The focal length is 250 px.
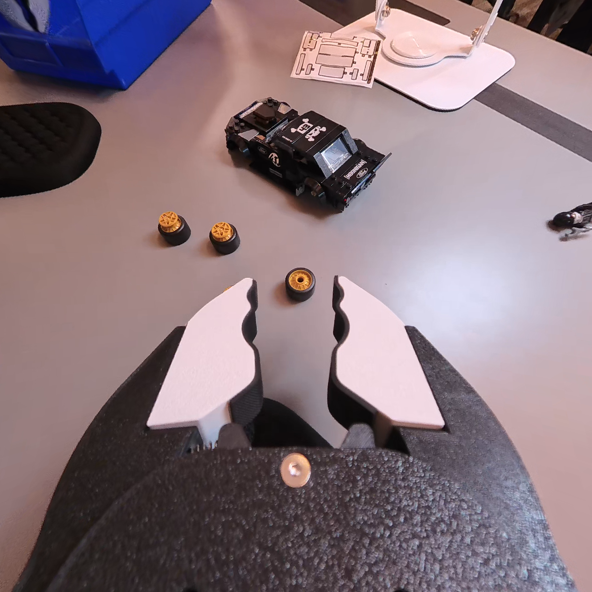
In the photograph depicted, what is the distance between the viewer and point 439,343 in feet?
0.601

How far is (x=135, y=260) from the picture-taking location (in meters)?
0.218

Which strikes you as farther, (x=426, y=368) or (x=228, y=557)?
(x=426, y=368)

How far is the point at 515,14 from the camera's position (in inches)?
69.74

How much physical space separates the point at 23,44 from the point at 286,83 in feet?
1.027

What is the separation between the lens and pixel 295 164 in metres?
0.226

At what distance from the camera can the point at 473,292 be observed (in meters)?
0.199

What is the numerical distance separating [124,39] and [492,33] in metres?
0.505

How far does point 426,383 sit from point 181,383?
7.1 centimetres

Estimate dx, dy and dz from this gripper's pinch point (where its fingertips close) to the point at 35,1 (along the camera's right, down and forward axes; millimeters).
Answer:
(-319, -353, 160)

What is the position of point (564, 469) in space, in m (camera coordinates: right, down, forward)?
(0.162, 0.105, 0.150)

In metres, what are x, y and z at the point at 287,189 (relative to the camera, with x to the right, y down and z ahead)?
(-0.008, -0.106, 0.247)

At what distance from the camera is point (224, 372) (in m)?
0.075

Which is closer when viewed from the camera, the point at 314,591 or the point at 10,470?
the point at 314,591

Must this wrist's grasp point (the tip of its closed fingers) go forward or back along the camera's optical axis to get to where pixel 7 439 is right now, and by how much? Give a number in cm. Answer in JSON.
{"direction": "forward", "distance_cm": 1.9}

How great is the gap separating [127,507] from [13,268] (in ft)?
0.927

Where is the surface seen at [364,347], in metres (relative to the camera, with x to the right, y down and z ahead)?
(0.023, 0.017, 0.083)

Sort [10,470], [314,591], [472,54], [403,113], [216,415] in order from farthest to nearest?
[472,54] → [403,113] → [10,470] → [216,415] → [314,591]

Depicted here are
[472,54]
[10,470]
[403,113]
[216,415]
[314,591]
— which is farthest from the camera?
[472,54]

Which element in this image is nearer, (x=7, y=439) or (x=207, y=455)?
(x=207, y=455)

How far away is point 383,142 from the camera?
0.273 meters

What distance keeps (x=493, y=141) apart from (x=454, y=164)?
0.060 metres

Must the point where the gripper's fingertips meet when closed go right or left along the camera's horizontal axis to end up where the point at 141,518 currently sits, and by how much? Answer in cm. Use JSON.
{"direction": "left", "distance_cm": 2.7}

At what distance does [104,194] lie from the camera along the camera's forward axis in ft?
0.818

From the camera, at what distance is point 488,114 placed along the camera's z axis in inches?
11.31

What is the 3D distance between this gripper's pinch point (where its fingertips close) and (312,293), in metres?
0.052

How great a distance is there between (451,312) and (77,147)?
1.281ft
